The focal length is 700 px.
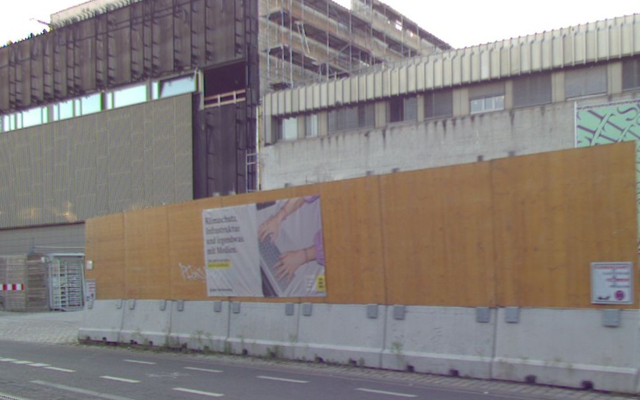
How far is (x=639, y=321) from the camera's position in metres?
8.05

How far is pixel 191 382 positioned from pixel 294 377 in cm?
149

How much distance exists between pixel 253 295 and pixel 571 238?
6425 mm

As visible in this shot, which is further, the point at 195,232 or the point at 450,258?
the point at 195,232

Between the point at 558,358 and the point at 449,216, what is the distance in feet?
8.27

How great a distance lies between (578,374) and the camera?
8384mm

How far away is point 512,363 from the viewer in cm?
910

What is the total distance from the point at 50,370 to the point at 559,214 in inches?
342

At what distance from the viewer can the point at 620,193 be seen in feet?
27.3

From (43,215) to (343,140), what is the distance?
26654 mm

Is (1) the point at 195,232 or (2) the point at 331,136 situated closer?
(1) the point at 195,232

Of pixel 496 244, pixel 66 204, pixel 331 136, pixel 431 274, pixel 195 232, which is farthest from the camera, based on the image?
pixel 66 204

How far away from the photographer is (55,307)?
3045 cm

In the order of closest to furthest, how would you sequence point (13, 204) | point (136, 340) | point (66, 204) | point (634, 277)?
point (634, 277) < point (136, 340) < point (66, 204) < point (13, 204)

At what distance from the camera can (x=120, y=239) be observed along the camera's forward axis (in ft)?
55.0

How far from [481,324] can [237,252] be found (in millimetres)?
5514

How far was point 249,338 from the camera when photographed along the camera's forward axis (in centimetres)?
1309

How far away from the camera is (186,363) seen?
502 inches

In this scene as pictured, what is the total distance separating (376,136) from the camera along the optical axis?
3709 centimetres

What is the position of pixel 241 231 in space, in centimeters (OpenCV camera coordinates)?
(-146, 59, 1336)

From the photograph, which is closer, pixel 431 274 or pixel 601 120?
pixel 431 274

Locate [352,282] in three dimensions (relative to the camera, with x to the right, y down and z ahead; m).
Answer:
(0.55, 1.31, 11.37)

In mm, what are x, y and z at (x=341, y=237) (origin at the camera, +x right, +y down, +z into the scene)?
(370, 613, 11526)
